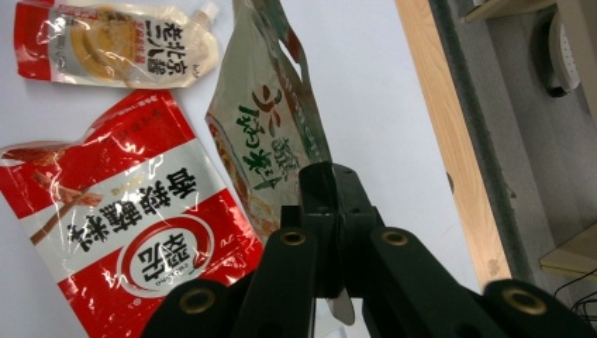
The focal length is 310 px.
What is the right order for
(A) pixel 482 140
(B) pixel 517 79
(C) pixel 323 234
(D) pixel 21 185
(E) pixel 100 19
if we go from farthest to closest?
(B) pixel 517 79 → (A) pixel 482 140 → (E) pixel 100 19 → (D) pixel 21 185 → (C) pixel 323 234

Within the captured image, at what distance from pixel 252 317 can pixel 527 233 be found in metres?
1.662

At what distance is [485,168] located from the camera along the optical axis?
4.219ft

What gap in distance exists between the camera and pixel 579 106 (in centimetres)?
156.3

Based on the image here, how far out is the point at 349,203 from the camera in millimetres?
83

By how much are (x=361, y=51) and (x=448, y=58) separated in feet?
3.599

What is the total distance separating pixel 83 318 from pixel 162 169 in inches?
5.36

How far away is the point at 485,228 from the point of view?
1.513 feet

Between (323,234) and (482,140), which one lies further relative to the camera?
(482,140)

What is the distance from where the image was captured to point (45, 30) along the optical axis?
0.817 ft

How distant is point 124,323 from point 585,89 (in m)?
1.458

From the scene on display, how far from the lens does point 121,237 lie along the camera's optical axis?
0.268m

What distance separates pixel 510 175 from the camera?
1336 millimetres

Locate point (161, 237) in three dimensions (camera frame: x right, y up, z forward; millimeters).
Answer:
(-125, -62, 279)

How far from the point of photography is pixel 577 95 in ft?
5.152

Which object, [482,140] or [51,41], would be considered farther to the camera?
[482,140]

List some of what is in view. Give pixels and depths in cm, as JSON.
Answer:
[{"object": "grey-green pouch", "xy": [268, 120], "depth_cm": 12.5}]

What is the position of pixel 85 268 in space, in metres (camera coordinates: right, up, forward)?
(-0.178, -0.083, 0.254)
